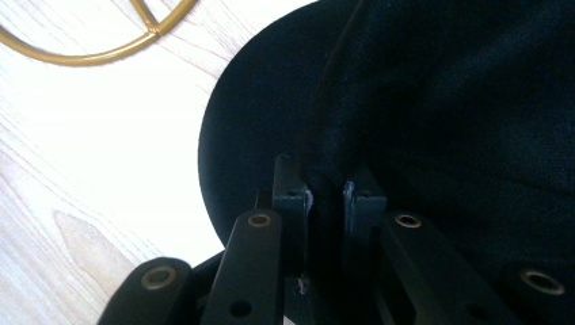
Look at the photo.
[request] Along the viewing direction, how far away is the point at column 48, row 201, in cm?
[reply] 17 cm
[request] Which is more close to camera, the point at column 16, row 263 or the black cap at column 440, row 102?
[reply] the black cap at column 440, row 102
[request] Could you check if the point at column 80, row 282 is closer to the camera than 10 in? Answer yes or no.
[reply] yes
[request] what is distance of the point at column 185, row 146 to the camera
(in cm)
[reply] 16 cm
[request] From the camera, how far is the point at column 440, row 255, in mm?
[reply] 61 mm
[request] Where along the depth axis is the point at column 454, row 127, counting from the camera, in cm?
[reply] 12 cm
